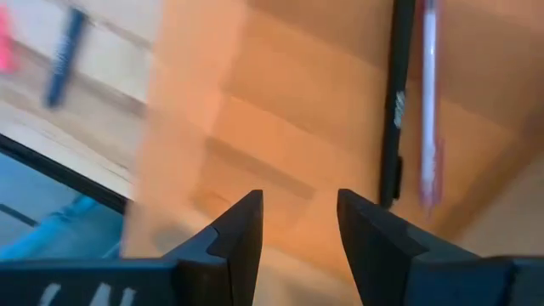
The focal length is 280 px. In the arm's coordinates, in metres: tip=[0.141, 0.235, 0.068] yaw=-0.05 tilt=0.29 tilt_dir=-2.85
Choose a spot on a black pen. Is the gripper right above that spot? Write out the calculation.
Black pen: at (395, 110)
Spot straight below the gripper: (328, 131)
Gap right in the image ≈ 0.037 m
Gap up in the image ≈ 0.019 m
Image right, in the arm's axes = (cos(yaw), sin(yaw)) = (cos(-0.05), sin(-0.05)) = (0.999, -0.050)
Image up, in the arm's axes = (-sin(yaw), cos(yaw)) = (0.050, 0.999)
Move = gap right * image right + gap up * image up = 0.037 * (0.999, -0.050) + 0.019 * (0.050, 0.999) = (0.038, 0.017) m
New position = tip + move = (0.141, 0.235) + (0.038, 0.017) = (0.179, 0.252) m
Distance to move = sqrt(0.038^2 + 0.017^2) = 0.042 m
Lined up (within 0.02 m)? 0.042 >= 0.02, so no
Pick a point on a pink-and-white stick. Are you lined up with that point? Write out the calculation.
Pink-and-white stick: at (429, 127)
Spot straight below the gripper: (328, 131)
Gap right in the image ≈ 0.058 m
Gap up in the image ≈ 0.009 m
Image right, in the arm's axes = (cos(yaw), sin(yaw)) = (cos(-0.05), sin(-0.05)) = (0.999, -0.050)
Image up, in the arm's axes = (-sin(yaw), cos(yaw)) = (0.050, 0.999)
Move = gap right * image right + gap up * image up = 0.058 * (0.999, -0.050) + 0.009 * (0.050, 0.999) = (0.058, 0.006) m
New position = tip + move = (0.141, 0.235) + (0.058, 0.006) = (0.199, 0.241) m
Distance to move = sqrt(0.058^2 + 0.006^2) = 0.058 m
Lined up (within 0.02 m)? 0.058 >= 0.02, so no
